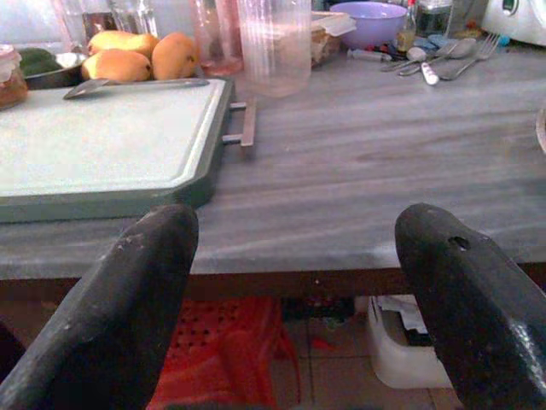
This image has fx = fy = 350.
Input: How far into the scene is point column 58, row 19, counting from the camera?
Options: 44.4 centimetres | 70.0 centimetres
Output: 70.0 centimetres
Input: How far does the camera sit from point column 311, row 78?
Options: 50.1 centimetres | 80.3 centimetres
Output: 50.1 centimetres
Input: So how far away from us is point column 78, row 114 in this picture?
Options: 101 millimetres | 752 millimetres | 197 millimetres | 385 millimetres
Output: 385 millimetres
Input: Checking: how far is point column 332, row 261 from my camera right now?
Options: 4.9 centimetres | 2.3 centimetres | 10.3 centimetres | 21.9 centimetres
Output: 21.9 centimetres
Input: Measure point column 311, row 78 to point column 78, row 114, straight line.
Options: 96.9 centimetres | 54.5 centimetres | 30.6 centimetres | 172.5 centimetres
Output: 30.6 centimetres
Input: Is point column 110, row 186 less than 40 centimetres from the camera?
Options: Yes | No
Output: Yes
